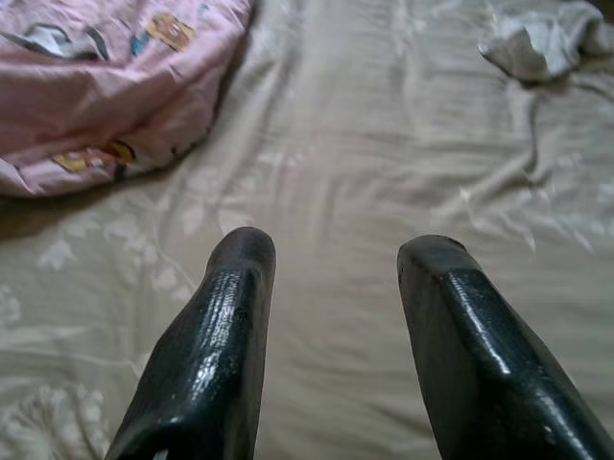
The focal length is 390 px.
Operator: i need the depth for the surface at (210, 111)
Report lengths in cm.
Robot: 44.5
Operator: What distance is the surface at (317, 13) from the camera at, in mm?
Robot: 603
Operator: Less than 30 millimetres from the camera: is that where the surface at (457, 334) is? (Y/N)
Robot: N
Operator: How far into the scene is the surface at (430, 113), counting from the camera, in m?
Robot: 0.489
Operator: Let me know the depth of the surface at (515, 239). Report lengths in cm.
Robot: 38.4
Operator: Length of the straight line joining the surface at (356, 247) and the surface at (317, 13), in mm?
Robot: 426
